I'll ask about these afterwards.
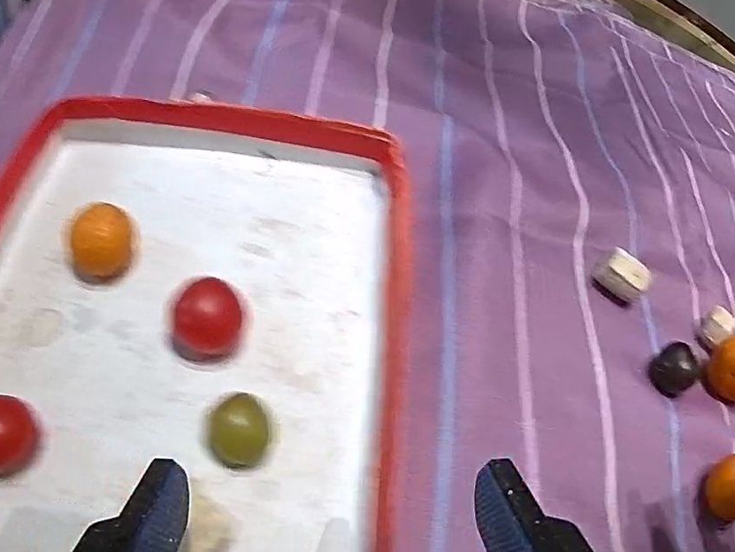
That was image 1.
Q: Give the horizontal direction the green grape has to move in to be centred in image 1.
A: right
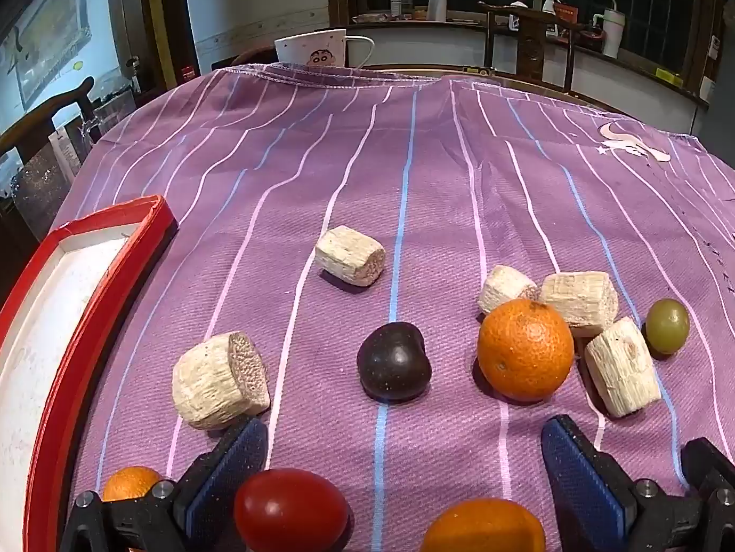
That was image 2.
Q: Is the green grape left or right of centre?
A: right
